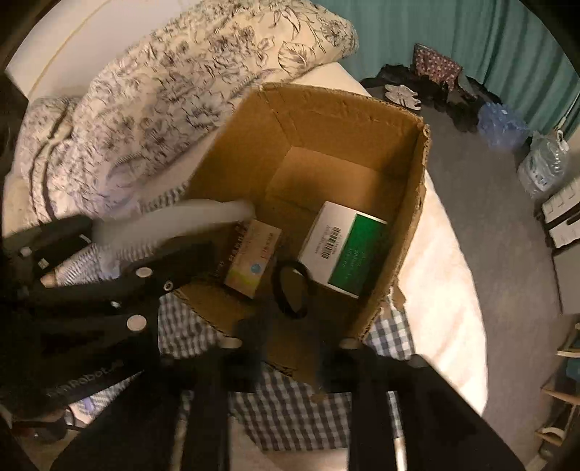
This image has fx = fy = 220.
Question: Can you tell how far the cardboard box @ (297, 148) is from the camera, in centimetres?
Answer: 33.9

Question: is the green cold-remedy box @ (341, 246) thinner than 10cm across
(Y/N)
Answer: Y

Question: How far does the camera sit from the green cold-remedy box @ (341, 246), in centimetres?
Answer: 21.2

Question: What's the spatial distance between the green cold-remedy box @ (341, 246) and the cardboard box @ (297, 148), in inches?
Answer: 8.1

